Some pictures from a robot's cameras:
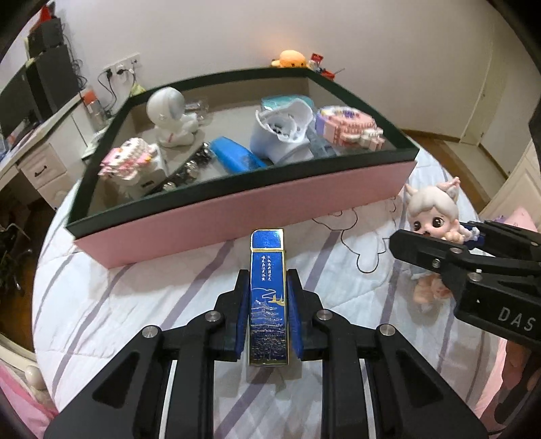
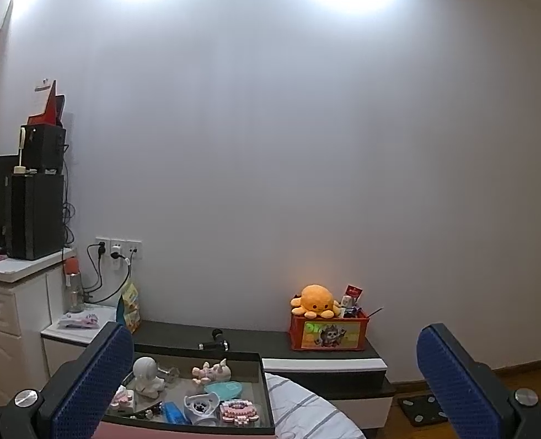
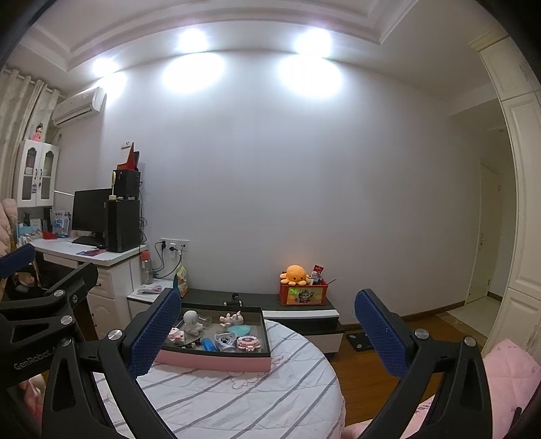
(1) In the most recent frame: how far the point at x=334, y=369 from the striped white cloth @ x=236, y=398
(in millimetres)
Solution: 1196
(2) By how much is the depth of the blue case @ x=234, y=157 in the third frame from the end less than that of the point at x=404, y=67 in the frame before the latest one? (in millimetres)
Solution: 1351
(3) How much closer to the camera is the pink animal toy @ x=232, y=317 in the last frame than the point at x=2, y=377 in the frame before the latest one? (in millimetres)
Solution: 423
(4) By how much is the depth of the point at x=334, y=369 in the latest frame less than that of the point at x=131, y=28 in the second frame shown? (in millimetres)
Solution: 262
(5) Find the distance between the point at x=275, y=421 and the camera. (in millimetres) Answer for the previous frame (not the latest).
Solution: 473
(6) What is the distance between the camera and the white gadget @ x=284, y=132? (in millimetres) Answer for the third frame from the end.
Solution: 174
